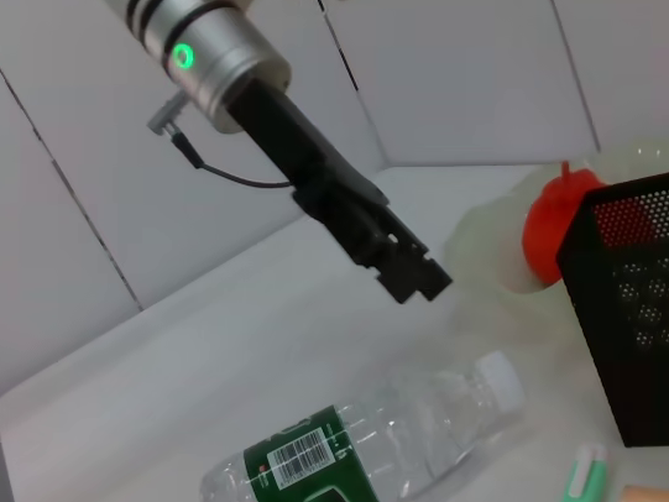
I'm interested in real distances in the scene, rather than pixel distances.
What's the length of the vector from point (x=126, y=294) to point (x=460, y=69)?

19.6 inches.

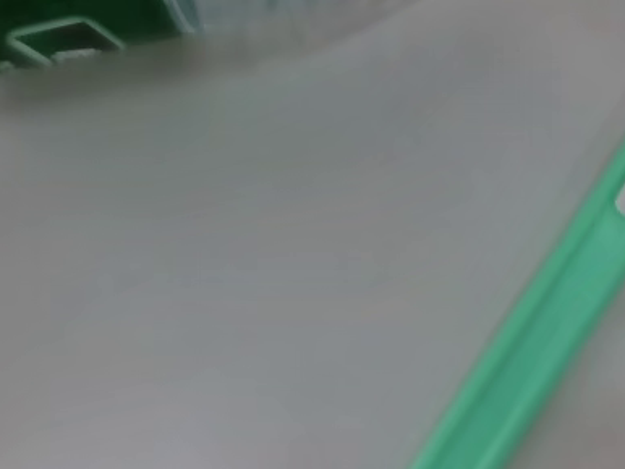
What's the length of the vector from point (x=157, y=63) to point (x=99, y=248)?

1.8 inches.

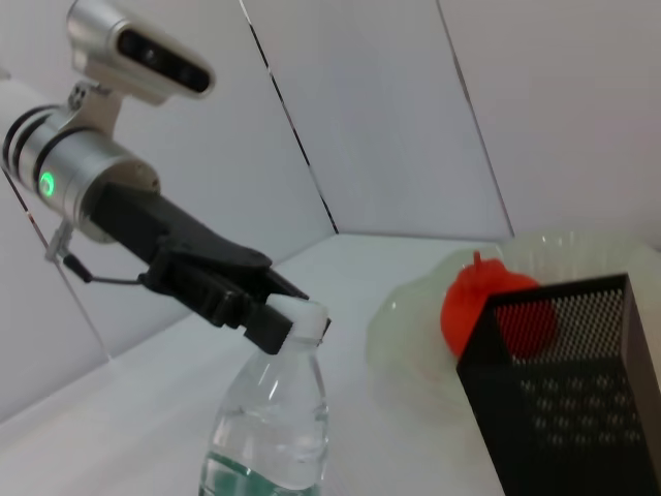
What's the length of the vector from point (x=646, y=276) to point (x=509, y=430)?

9.5 inches.

